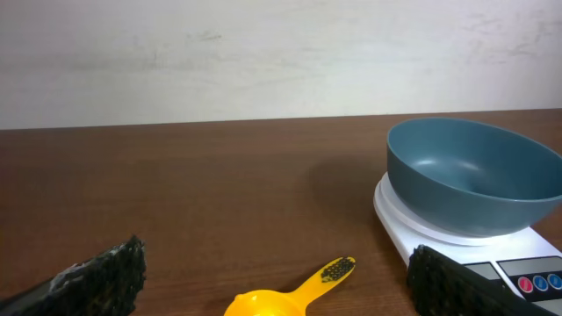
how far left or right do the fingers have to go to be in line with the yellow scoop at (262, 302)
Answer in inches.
Left 0.6 inches.
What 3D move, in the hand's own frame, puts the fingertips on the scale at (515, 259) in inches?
Right 9.0 inches, down 5.4 inches and forward 5.2 inches.
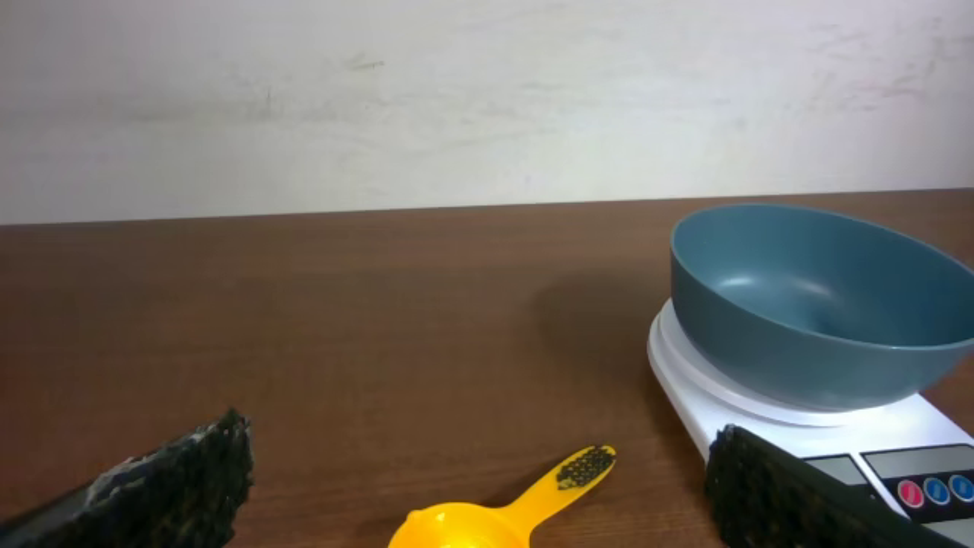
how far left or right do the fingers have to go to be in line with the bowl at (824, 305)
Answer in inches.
Right 9.5 inches.
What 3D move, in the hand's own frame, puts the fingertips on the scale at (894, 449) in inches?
Right 9.0 inches, down 5.4 inches and forward 5.2 inches.
